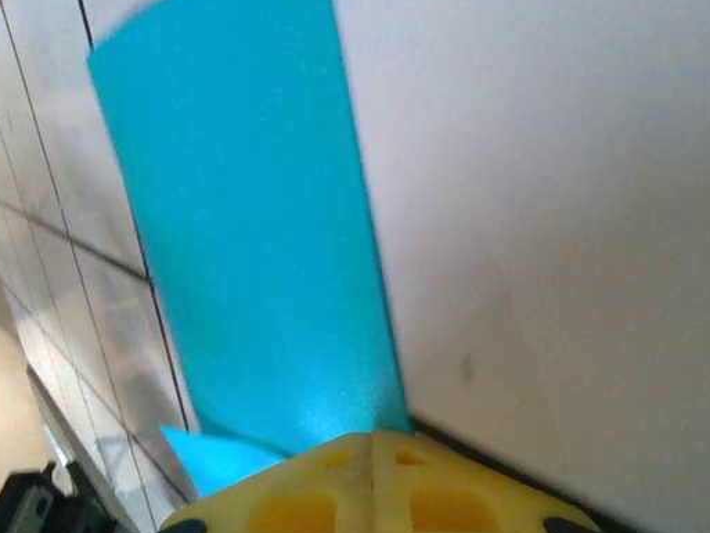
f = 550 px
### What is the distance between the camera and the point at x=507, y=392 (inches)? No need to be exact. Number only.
3

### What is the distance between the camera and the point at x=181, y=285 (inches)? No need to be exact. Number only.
6

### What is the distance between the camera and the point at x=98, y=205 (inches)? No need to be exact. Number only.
7

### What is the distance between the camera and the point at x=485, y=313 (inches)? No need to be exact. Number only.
3

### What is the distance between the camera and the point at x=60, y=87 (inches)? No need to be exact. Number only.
7

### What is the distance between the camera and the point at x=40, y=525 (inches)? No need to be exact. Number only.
8

